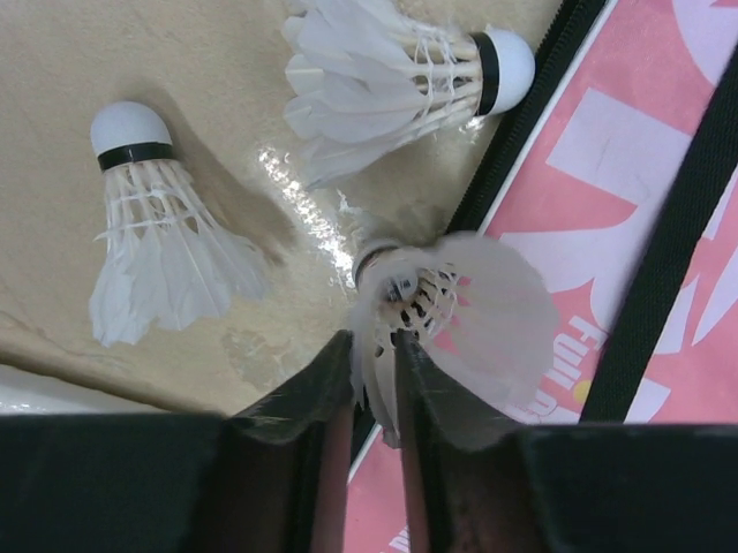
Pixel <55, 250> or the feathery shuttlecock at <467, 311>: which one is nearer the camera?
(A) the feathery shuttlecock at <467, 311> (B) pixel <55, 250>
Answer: A
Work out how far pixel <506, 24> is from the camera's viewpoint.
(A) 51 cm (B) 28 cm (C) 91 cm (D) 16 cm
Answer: D
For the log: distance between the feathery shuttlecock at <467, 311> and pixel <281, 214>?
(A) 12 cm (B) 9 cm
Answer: B
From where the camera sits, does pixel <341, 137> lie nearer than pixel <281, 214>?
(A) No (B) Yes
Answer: B
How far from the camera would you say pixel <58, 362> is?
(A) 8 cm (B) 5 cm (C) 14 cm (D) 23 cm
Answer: D
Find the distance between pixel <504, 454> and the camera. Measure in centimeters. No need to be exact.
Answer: 3 cm.
